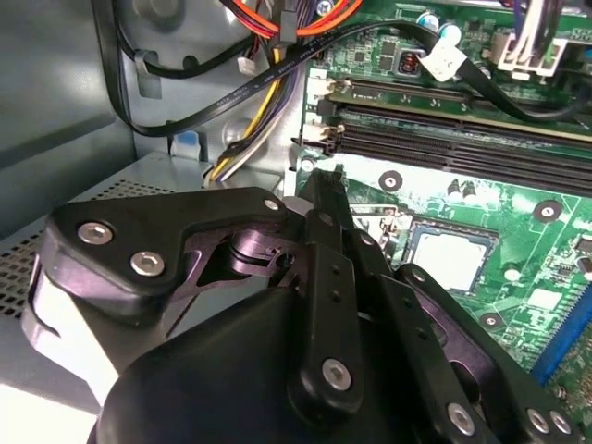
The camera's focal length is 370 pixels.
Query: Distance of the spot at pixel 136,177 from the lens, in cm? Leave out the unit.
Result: 19.9
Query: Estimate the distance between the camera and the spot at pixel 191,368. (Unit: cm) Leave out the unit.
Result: 5.9
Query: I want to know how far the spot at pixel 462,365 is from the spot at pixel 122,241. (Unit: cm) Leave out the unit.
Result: 9.3
